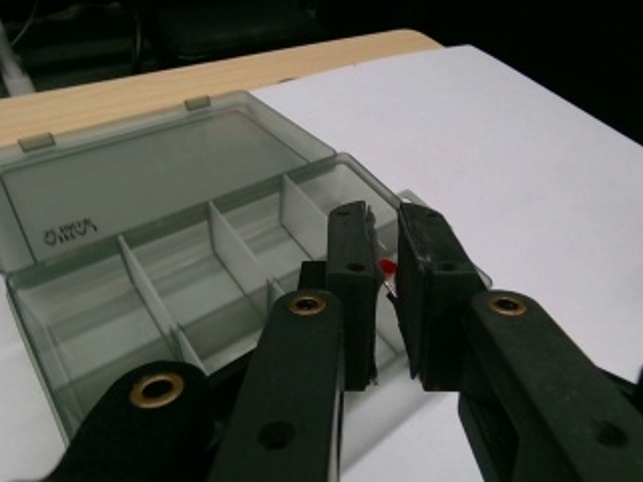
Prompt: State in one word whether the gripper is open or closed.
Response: Closed

Prompt: Tell me how far into the scene the spot at pixel [250, 165] sits, measured from the camera.
Response: about 308 mm

Prompt: What depth would a depth sensor at the camera report for the spot at pixel [435, 119]?
Response: about 403 mm

Prompt: Tell which is farther away: the open compartment box seen at [71, 302] or the spot at pixel [165, 195].
Response: the spot at pixel [165, 195]

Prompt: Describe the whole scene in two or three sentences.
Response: A black two-fingered gripper reaches over a clear plastic box with divided compartments, its lid folded back. A small red item is visible between the fingers. The box rests on a white sheet on a light wooden table, and the background is dark.

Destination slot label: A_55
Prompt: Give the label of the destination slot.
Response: A_55

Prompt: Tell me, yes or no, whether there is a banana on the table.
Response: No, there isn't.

